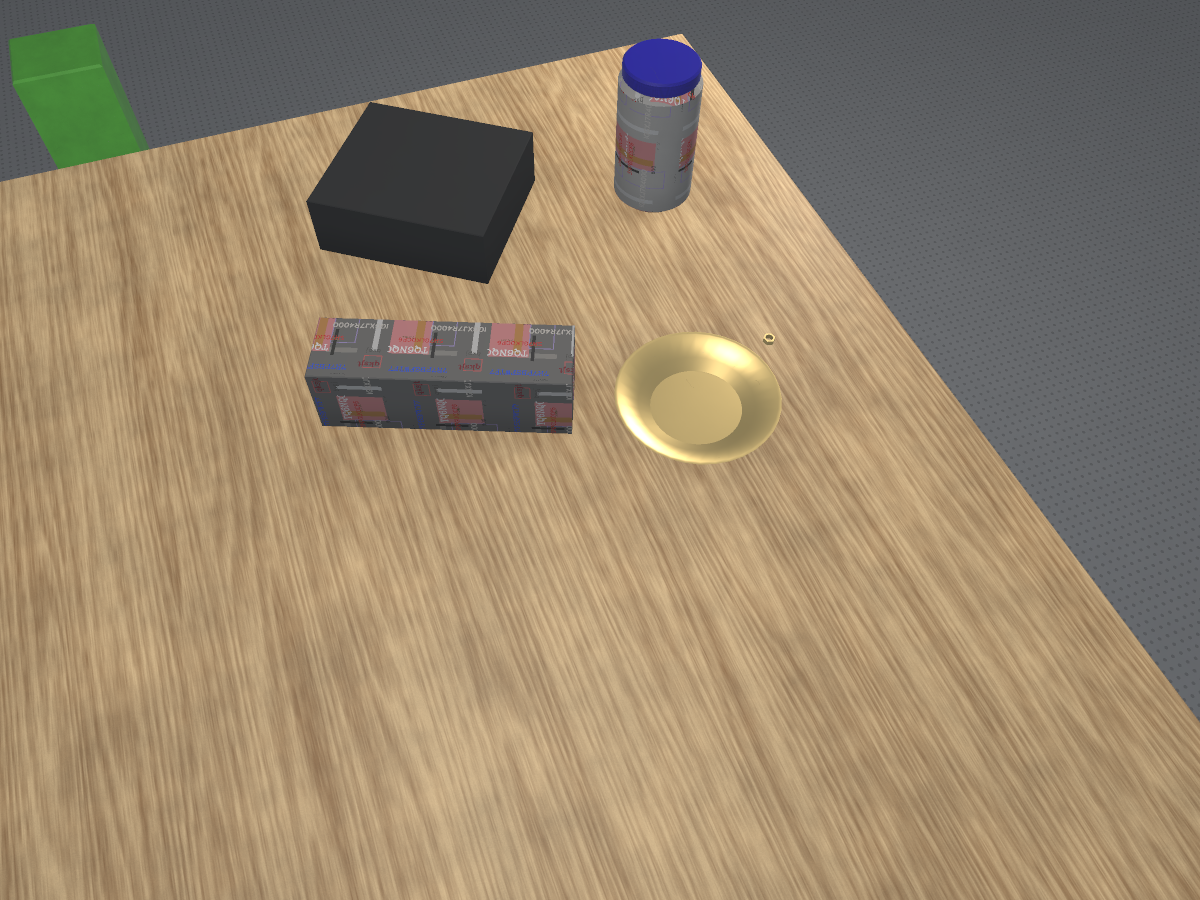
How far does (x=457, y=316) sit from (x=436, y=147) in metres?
0.176

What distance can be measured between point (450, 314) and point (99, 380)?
311mm

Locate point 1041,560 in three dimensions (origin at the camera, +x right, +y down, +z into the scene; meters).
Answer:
(0.349, 0.087, 0.774)

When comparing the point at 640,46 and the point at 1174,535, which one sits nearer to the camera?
the point at 640,46

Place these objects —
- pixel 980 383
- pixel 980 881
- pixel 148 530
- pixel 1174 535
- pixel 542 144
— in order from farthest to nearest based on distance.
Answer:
pixel 980 383 → pixel 1174 535 → pixel 542 144 → pixel 148 530 → pixel 980 881

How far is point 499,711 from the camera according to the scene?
696mm

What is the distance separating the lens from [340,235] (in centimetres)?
92.9

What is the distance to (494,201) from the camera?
907 millimetres

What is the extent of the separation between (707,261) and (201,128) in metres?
1.767

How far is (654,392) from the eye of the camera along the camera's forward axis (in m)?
0.856

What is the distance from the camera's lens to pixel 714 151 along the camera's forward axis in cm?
104.9

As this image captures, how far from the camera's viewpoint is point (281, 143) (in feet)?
3.420

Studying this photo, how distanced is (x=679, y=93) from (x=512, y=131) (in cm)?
18.0

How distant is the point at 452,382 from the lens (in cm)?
78.0

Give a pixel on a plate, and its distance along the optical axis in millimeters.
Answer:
(698, 398), 854 millimeters

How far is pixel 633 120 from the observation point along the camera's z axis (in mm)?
905

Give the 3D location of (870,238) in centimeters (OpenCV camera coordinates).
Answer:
(58.3, -45.6, 210.9)

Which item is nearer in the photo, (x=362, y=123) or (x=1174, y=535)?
(x=362, y=123)
